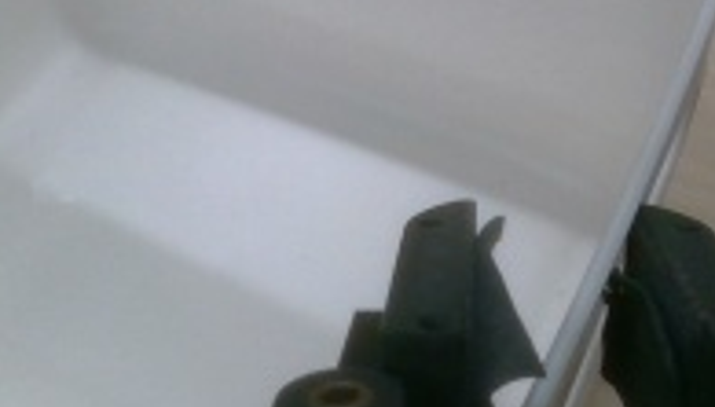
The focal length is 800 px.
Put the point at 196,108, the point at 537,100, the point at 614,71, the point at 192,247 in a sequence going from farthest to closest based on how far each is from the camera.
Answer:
the point at 196,108
the point at 192,247
the point at 537,100
the point at 614,71

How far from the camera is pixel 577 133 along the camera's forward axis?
9.69 inches

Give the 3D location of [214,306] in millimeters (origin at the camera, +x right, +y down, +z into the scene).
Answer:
(-45, 33, 266)

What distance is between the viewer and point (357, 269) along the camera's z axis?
0.263m

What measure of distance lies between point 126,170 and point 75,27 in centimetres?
6.7

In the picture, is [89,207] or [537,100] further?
[89,207]

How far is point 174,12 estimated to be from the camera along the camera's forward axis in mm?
305

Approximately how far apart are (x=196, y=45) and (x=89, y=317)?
0.105 m

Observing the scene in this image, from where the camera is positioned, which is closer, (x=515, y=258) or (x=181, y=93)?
(x=515, y=258)

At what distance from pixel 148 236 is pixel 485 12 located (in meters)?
0.136

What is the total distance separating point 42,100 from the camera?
323 millimetres

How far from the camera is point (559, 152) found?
0.254 m

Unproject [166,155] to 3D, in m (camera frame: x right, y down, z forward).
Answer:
(-0.067, -0.017, 0.301)

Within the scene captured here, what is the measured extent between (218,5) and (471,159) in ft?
0.348

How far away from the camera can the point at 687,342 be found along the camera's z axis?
0.233ft

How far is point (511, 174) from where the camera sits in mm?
265

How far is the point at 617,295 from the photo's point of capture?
0.287 feet

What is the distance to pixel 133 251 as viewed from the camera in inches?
11.14

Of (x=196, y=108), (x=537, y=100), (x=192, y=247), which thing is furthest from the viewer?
(x=196, y=108)

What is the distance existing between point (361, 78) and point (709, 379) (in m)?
0.222

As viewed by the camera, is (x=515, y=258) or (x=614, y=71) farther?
(x=515, y=258)

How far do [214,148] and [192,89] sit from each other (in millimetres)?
30

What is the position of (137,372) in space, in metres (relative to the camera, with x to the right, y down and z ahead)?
(-0.067, 0.053, 0.259)
